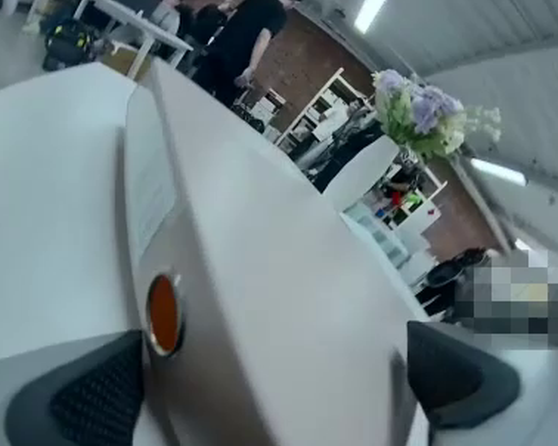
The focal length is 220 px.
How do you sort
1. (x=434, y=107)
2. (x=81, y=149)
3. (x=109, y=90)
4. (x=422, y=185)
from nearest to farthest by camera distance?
1. (x=81, y=149)
2. (x=109, y=90)
3. (x=434, y=107)
4. (x=422, y=185)

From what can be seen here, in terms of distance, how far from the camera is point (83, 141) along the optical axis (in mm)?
150

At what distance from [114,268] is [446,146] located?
0.63 m

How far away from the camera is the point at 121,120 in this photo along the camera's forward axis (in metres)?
0.21

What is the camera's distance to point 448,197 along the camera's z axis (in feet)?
14.00

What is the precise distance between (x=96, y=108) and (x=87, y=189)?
143mm

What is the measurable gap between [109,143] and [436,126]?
52.5 cm

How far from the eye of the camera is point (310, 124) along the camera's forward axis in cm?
375.0

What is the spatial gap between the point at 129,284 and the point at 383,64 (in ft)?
16.59

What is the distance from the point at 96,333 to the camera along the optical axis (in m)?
0.08

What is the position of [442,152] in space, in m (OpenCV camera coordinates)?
(0.364, -0.157, 0.425)

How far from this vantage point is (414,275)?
13.374 feet

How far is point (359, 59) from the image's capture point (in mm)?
3673

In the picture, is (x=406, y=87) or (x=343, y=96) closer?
(x=406, y=87)

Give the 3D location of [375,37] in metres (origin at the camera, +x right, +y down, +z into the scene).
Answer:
(1.645, -3.128, 2.969)

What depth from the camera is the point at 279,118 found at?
4048 mm

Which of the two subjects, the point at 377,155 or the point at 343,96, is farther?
the point at 343,96

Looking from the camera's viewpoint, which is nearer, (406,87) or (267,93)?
(406,87)

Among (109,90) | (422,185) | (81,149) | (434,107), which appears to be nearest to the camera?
(81,149)

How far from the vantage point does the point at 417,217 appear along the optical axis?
4.17 meters

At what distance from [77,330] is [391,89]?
52.5cm

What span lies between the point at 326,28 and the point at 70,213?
5087mm

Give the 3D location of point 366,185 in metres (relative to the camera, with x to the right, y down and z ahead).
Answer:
(0.185, -0.079, 0.450)
